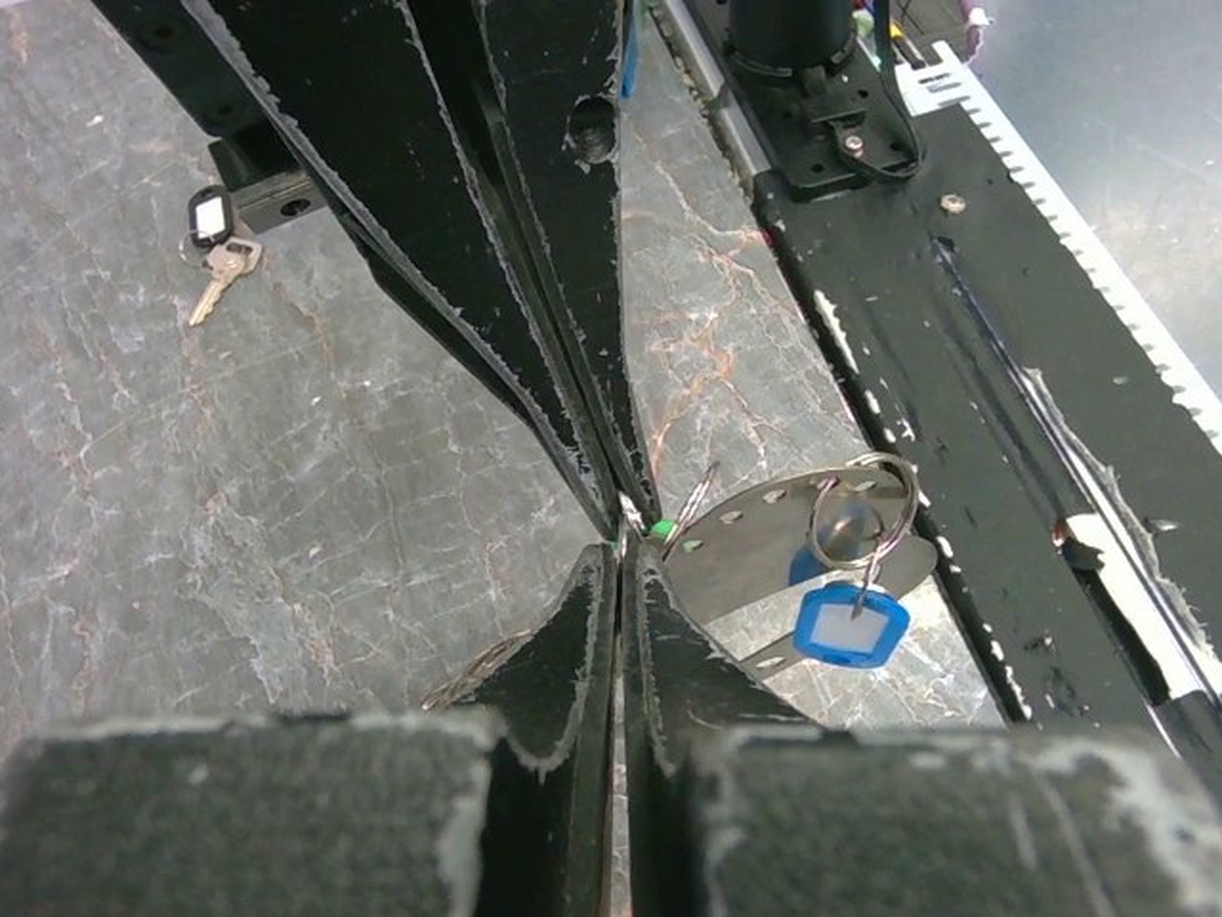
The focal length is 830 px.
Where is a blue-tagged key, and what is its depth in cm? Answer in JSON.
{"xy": [846, 639], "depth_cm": 17.3}
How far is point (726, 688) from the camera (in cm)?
8.6
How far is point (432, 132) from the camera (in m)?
0.11
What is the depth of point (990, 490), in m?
0.32
